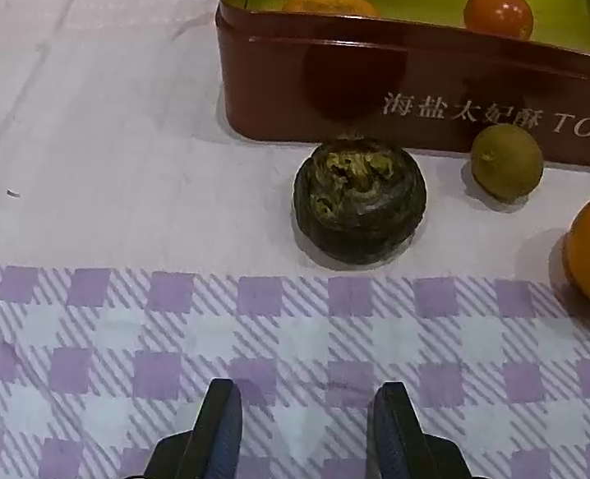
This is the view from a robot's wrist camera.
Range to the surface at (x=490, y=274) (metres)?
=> 0.147 metres
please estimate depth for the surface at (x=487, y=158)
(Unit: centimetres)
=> 14.8 centimetres
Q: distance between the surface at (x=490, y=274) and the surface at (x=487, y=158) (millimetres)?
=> 36 millimetres
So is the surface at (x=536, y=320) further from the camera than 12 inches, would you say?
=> no
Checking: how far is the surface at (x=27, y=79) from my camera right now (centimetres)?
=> 19.4 centimetres
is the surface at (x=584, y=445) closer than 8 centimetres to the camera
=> no
